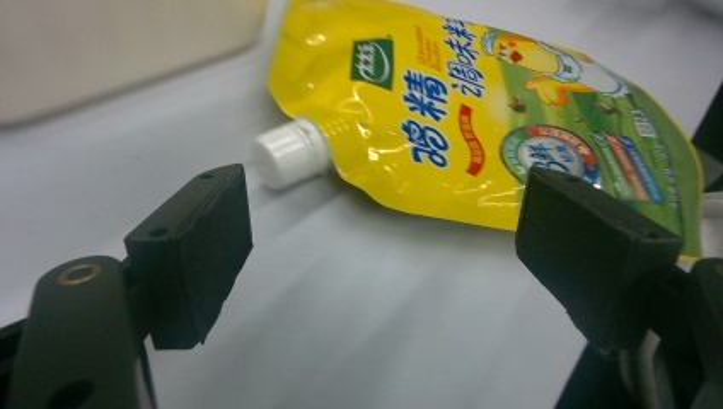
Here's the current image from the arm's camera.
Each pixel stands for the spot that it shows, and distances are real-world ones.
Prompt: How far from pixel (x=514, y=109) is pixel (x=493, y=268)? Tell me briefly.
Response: Looks like 7.9 cm.

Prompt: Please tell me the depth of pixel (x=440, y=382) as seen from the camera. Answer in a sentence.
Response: It's roughly 11.8 cm from the lens.

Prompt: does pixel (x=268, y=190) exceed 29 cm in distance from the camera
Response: No.

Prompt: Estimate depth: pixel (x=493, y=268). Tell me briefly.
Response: Approximately 14.4 cm.

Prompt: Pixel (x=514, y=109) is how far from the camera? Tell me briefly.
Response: About 17.5 cm from the camera.

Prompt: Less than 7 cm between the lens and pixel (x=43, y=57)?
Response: No.

